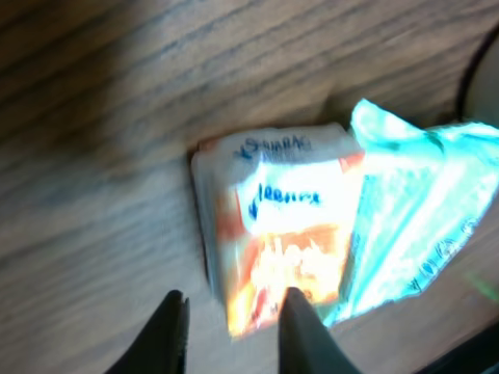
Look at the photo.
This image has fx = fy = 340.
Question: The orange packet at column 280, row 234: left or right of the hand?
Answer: Right

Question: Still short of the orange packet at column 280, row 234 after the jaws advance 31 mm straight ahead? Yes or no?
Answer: No

